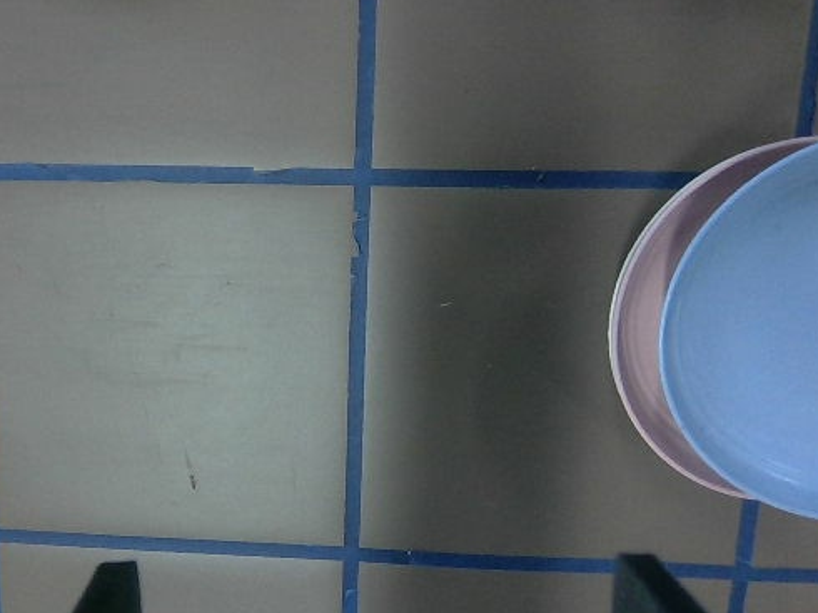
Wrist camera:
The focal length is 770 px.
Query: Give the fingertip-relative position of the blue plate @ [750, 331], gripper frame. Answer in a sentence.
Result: The displacement from the fingertips to the blue plate @ [750, 331] in the end-effector frame is 24 cm right, 1 cm up and 29 cm forward.
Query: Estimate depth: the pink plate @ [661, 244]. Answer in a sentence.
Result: The pink plate @ [661, 244] appears at a camera distance of 43 cm.
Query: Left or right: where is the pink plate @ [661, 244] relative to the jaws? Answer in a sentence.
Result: In this image, the pink plate @ [661, 244] sits on the gripper's right.
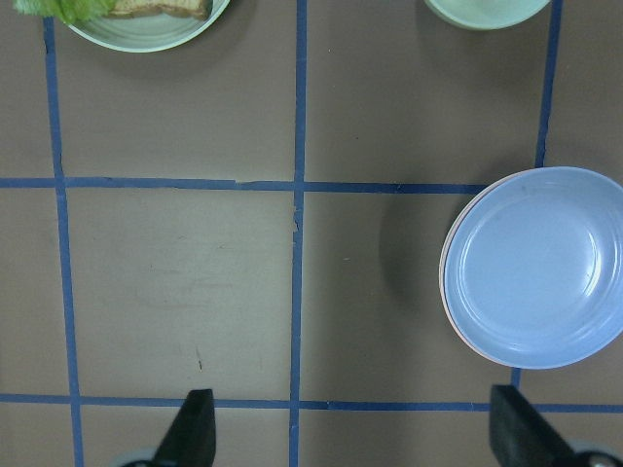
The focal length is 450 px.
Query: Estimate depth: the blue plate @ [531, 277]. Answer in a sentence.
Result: The blue plate @ [531, 277] appears at a camera distance of 47 cm.
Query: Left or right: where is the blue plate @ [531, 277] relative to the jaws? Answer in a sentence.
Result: In this image, the blue plate @ [531, 277] sits on the gripper's right.
